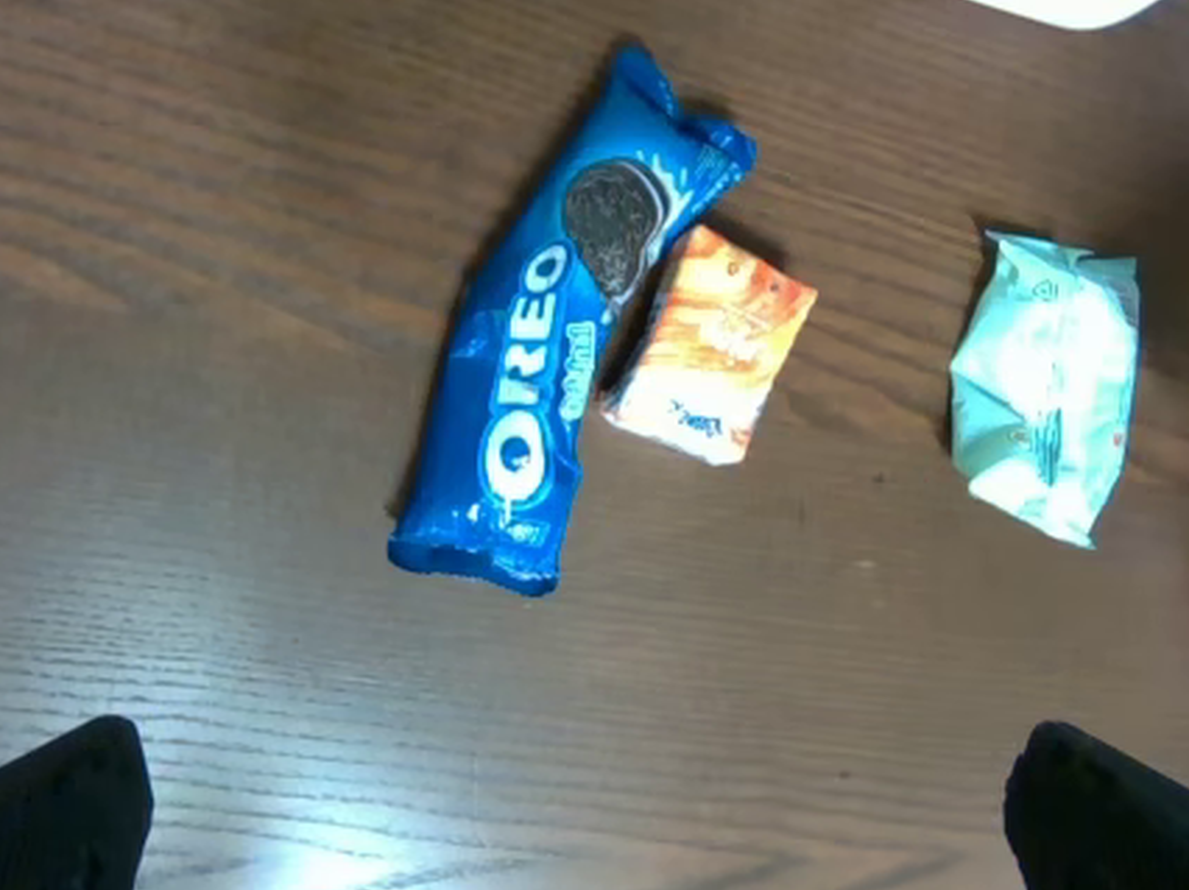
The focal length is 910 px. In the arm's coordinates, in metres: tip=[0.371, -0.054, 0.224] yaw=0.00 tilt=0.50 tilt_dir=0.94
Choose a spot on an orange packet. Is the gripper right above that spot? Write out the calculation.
Orange packet: pixel (729, 308)
Spot straight below the gripper: (365, 509)
Offset right in the image ~ 0.120 m
Offset up in the image ~ 0.072 m
Image right, in the arm's axes = (cos(yaw), sin(yaw)) = (cos(0.00), sin(0.00)) = (1.000, 0.000)
Image up, in the arm's axes = (-sin(yaw), cos(yaw)) = (0.000, 1.000)
Move = offset right * image right + offset up * image up = 0.120 * (1.000, 0.000) + 0.072 * (0.000, 1.000) = (0.120, 0.072) m
Goal = tip + move = (0.371, -0.054) + (0.120, 0.072) = (0.491, 0.018) m
Distance to move = sqrt(0.120**2 + 0.072**2) = 0.140 m
Lined up (within 0.02 m)? 0.140 >= 0.02, so no
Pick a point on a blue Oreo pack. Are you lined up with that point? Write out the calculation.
Blue Oreo pack: pixel (651, 166)
Spot straight below the gripper: (365, 509)
Offset right in the image ~ 0.091 m
Offset up in the image ~ 0.119 m
Image right, in the arm's axes = (cos(yaw), sin(yaw)) = (cos(0.00), sin(0.00)) = (1.000, 0.000)
Image up, in the arm's axes = (-sin(yaw), cos(yaw)) = (0.000, 1.000)
Move = offset right * image right + offset up * image up = 0.091 * (1.000, 0.000) + 0.119 * (0.000, 1.000) = (0.091, 0.119) m
Goal = tip + move = (0.371, -0.054) + (0.091, 0.119) = (0.462, 0.065) m
Distance to move = sqrt(0.091**2 + 0.119**2) = 0.150 m
Lined up (within 0.02 m)? 0.150 >= 0.02, so no
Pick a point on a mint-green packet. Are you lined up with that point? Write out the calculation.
Mint-green packet: pixel (1048, 352)
Spot straight below the gripper: (365, 509)
Offset right in the image ~ 0.263 m
Offset up in the image ~ 0.061 m
Image right, in the arm's axes = (cos(yaw), sin(yaw)) = (cos(0.00), sin(0.00)) = (1.000, 0.000)
Image up, in the arm's axes = (-sin(yaw), cos(yaw)) = (0.000, 1.000)
Move = offset right * image right + offset up * image up = 0.263 * (1.000, 0.000) + 0.061 * (0.000, 1.000) = (0.263, 0.061) m
Goal = tip + move = (0.371, -0.054) + (0.263, 0.061) = (0.634, 0.007) m
Distance to move = sqrt(0.263**2 + 0.061**2) = 0.270 m
Lined up (within 0.02 m)? 0.270 >= 0.02, so no
